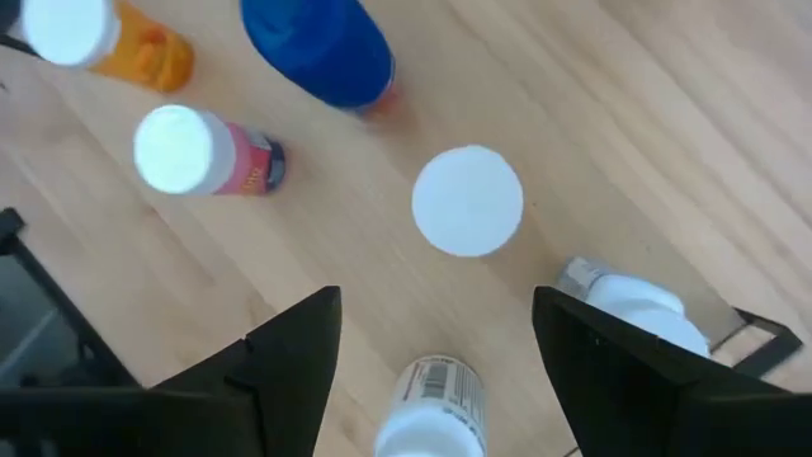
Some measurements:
After flipping this image so top swaps with bottom, is the white bottle at (624,296) on the left or right? right
Reading the photo as a north-up map, which of the round white cap at (466,196) or the white bottle at (624,296) would you reach first when walking in from its southern edge? the white bottle
Looking through the back of a transparency of this image, is the blue bottle at (317,37) on the right or left of the white bottle at (624,296)? right
Once the picture is given a quarter turn to the right, is the blue bottle at (317,37) positioned lower or higher than the round white cap at (466,196)? higher
